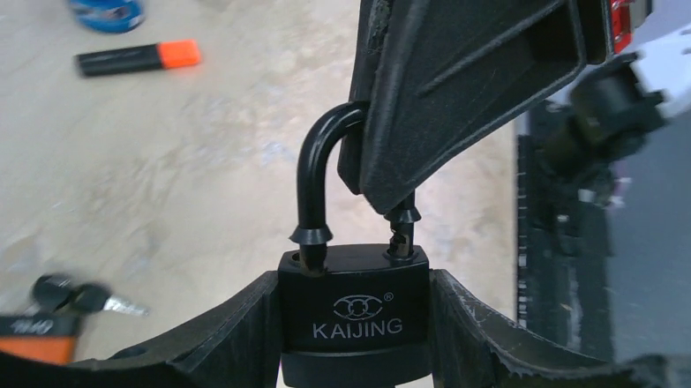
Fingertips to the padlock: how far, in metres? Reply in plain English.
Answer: Around 0.025m, I'd say.
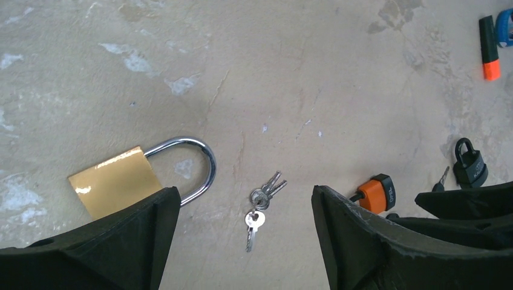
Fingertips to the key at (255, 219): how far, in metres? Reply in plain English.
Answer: Around 0.119m, I'd say.
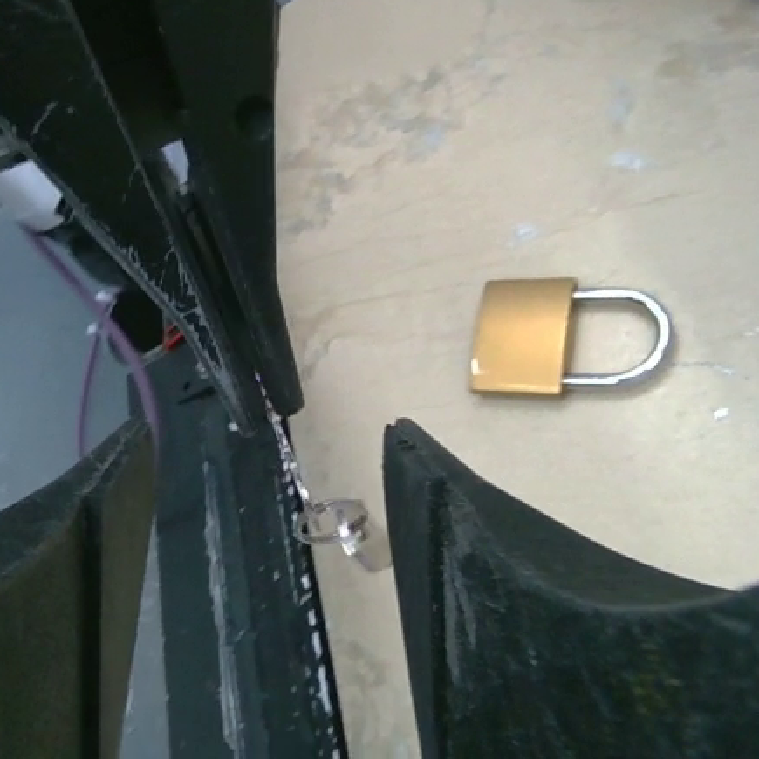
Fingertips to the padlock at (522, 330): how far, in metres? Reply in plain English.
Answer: Around 0.293m, I'd say.
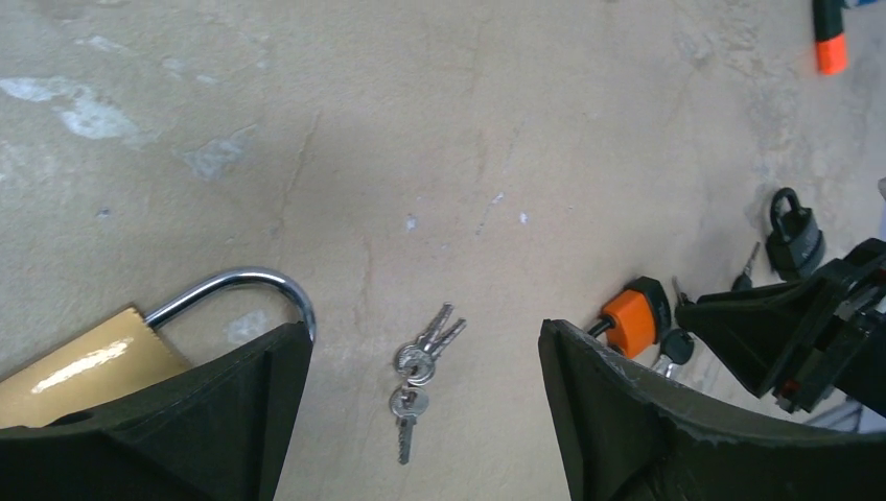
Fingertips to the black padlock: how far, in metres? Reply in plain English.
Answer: Around 0.409m, I'd say.
